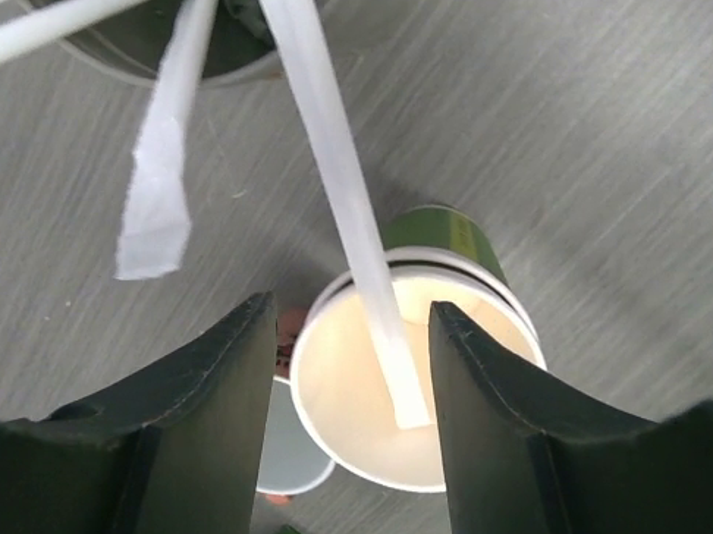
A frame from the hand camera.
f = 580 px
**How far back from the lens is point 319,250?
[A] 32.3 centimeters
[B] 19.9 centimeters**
[A]

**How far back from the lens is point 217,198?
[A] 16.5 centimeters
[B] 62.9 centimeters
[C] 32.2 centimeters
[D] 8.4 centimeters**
[C]

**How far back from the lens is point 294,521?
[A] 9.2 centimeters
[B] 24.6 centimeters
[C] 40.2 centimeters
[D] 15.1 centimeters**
[C]

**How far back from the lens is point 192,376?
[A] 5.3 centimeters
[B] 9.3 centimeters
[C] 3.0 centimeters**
[B]

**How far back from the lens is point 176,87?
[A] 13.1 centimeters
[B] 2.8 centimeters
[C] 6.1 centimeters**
[A]

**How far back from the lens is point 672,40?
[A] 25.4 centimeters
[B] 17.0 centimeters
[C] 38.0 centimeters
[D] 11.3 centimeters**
[A]

